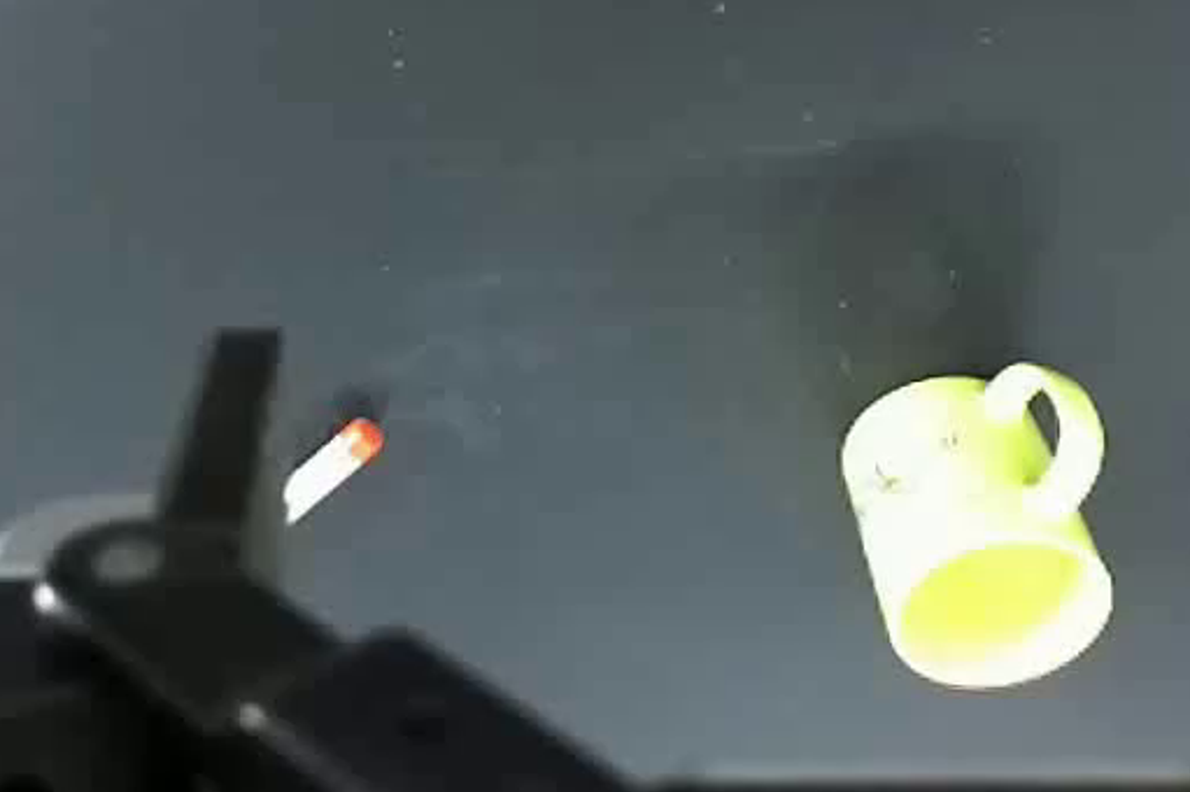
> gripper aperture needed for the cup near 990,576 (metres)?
0.087m
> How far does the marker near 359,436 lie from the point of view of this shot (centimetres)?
72.9cm
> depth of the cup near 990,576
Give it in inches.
27.5in
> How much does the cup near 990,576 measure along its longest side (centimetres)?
12.5cm
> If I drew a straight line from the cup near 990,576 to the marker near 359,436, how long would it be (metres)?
0.266m
